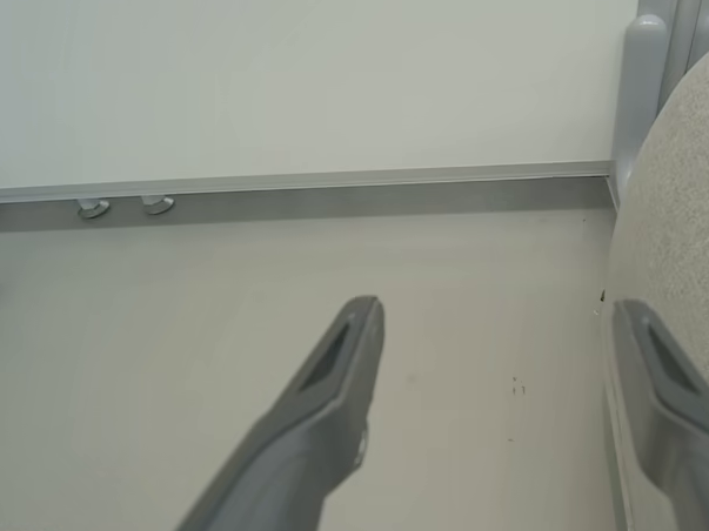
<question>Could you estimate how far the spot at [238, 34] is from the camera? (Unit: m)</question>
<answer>~0.573 m</answer>
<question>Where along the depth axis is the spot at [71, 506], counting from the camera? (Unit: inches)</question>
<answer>~20.1 in</answer>
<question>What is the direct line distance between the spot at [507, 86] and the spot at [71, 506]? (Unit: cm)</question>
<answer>~53.2 cm</answer>
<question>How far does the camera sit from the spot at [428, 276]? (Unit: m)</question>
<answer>~0.621 m</answer>
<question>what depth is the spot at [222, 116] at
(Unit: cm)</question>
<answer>~63.9 cm</answer>
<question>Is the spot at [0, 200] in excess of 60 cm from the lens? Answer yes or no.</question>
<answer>Yes</answer>
